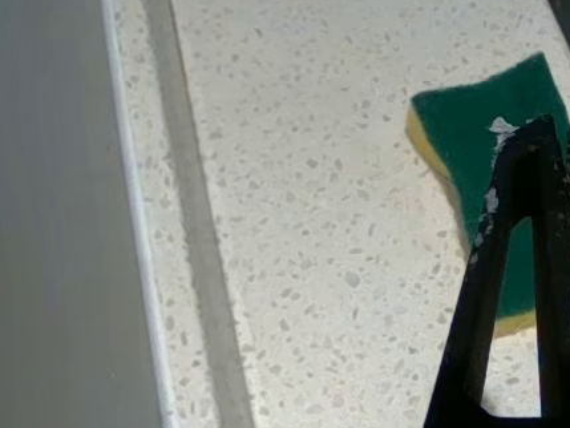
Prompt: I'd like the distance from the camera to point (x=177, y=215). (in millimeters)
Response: 294 mm or so.

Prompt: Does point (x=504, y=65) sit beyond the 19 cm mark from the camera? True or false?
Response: true

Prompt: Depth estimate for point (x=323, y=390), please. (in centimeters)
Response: Point (x=323, y=390) sits about 28.9 cm away.

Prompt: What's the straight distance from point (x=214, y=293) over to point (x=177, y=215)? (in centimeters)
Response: I'd say 2.8 cm.

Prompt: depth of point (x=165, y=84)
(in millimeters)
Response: Approximately 338 mm.

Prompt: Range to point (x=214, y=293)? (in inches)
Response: 11.7 in or so.

